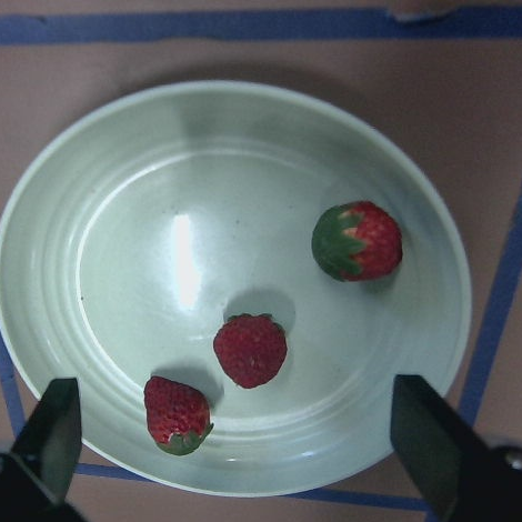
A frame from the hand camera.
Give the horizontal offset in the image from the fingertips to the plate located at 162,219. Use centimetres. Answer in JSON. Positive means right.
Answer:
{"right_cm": -2.8}
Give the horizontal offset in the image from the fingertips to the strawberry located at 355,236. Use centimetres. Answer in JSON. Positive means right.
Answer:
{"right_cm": 4.5}
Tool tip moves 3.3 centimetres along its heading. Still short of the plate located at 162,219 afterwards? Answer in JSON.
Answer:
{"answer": true}
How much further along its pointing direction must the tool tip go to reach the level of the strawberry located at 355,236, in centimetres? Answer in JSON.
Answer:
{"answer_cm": 3.9}
